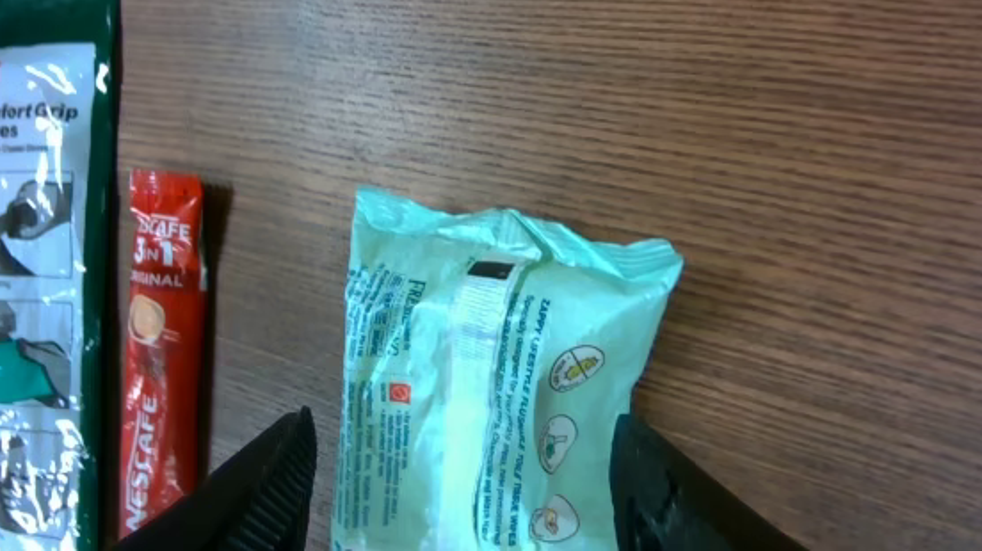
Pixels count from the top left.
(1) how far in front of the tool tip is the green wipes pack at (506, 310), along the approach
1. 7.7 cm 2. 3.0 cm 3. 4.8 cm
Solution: 2
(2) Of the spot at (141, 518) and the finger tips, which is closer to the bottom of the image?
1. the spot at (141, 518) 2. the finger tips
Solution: 1
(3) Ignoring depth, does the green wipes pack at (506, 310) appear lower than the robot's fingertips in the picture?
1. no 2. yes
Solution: 1
